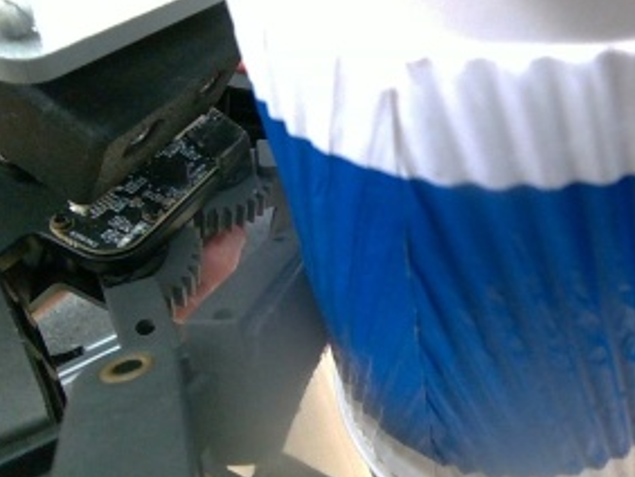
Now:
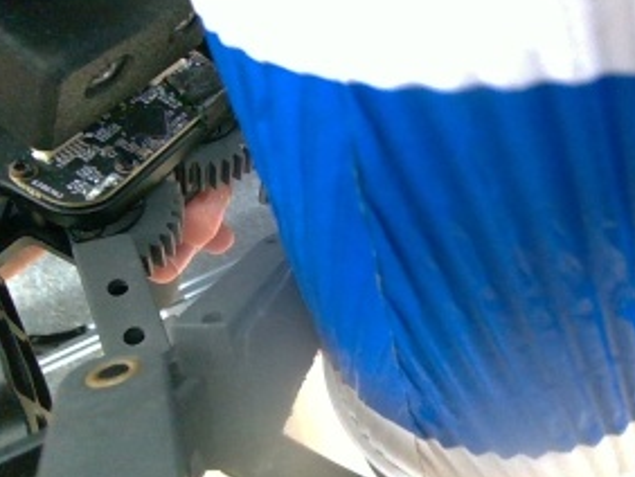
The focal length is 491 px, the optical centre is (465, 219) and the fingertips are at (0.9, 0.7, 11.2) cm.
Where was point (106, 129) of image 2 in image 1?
[134, 182]
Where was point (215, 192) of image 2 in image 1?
[230, 234]
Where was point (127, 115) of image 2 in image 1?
[152, 169]
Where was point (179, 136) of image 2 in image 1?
[199, 185]
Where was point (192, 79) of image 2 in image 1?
[210, 133]
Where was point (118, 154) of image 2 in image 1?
[145, 203]
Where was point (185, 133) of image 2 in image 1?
[204, 183]
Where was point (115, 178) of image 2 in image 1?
[143, 227]
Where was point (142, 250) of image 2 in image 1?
[166, 292]
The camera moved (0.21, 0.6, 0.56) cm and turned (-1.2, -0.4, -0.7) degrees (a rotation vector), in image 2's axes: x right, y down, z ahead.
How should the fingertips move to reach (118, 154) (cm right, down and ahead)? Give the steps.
In image 1: (145, 203)
Lens distortion: small
Corrected for the turn = (145, 203) rotated by (1.2, 0.4, 0.7) degrees = (150, 189)
Disparity in y = 189 − 154 = 35 px
Pixels from centre = 189 − 219 = -30 px
Depth = (focal length × move down − pixels from centre × move ahead) / disparity = (491 × 0.6 − (-30) × 0.56) / 35 = (294.6 − (-16.8)) / 35 = 311.4 / 35 = 8.9 cm
Right of the camera = (x − centre x) × depth / focal length = (118 − 465) × 8.9 / 491 = -6.3 cm
Down from the camera = (y − centre y) × depth / focal length = (154 − 219) × 8.9 / 491 = -1.2 cm
Offset = (right, down, depth) − fingertips = (-6.3, -1.2, 8.9) − (0.9, 0.7, 11.2) = (-7.2, -1.9, -2.3) cm
Between the fingers? no
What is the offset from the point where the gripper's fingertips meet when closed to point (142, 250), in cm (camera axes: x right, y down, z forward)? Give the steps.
In image 1: (166, 292)
Lens distortion: small
Corrected for the turn = (166, 292) rotated by (1.2, 0.4, 0.7) degrees = (171, 278)
Disparity in x = 171 − 142 = 29 px
Pixels from centre = 171 − 465 = -294 px
Depth = (focal length × move right − pixels from centre × move ahead) / disparity = (491 × 0.21 − (-294) × 0.56) / 29 = (103.11 − (-164.64)) / 29 = 267.75 / 29 = 9.2 cm
Right of the camera = (x − centre x) × depth / focal length = (142 − 465) × 9.2 / 491 = -6.1 cm
Down from the camera = (y − centre y) × depth / focal length = (250 − 219) × 9.2 / 491 = 0.6 cm
Offset = (right, down, depth) − fingertips = (-6.1, 0.6, 9.2) − (0.9, 0.7, 11.2) = (-7.0, -0.1, -2.0) cm
Between the fingers? no
